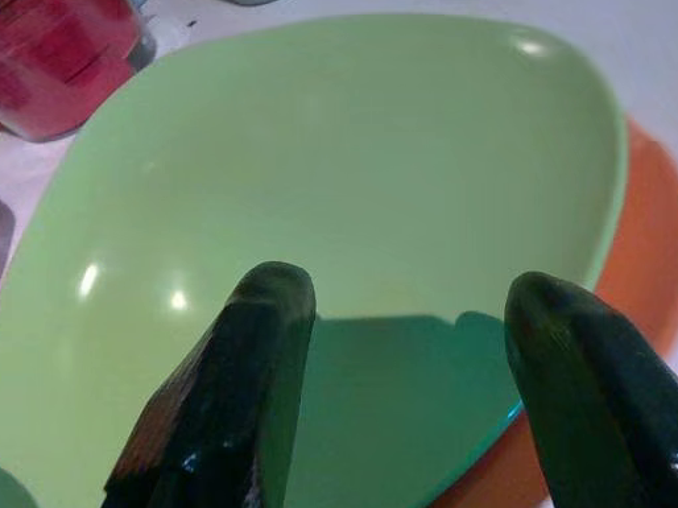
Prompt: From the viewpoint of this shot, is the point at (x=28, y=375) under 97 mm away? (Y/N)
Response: N

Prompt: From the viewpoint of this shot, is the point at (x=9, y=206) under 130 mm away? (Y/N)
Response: N

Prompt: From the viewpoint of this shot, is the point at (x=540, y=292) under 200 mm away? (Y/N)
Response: Y

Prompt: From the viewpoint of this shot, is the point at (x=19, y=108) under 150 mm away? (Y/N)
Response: N

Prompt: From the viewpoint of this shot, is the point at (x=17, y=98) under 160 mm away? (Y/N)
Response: N

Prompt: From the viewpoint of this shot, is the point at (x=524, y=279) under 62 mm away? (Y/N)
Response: N

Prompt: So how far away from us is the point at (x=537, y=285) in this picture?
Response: 91 mm

